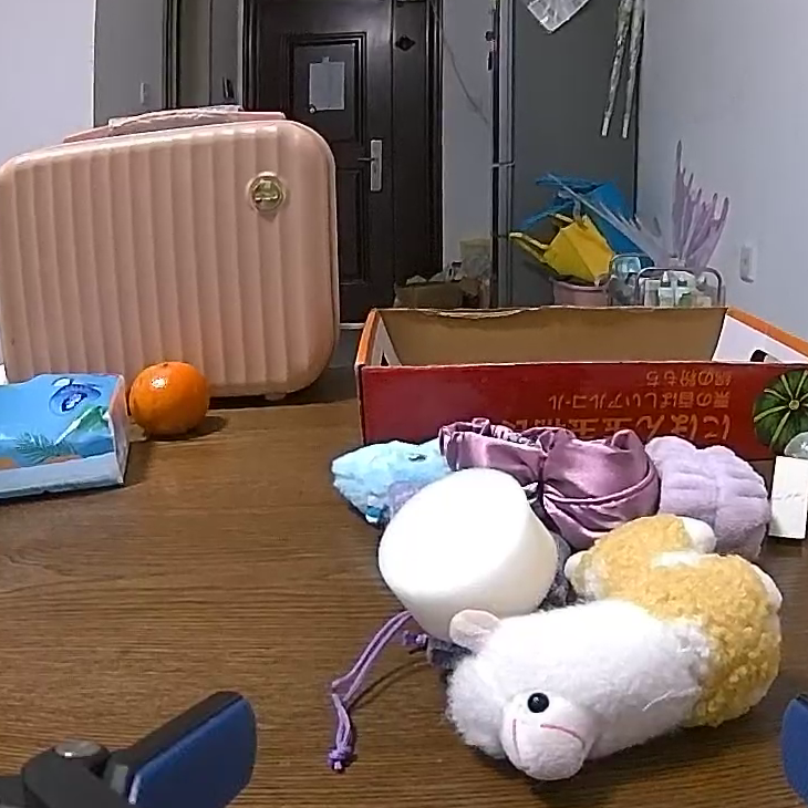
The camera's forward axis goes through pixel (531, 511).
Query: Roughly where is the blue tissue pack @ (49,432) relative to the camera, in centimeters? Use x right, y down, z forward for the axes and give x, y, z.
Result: (-29.8, -4.1, 46.3)
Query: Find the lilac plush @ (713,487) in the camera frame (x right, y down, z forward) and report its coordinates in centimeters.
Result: (9.0, -0.4, 38.6)
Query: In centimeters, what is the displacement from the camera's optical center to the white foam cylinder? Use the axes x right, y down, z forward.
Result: (-1.9, 1.5, 28.3)
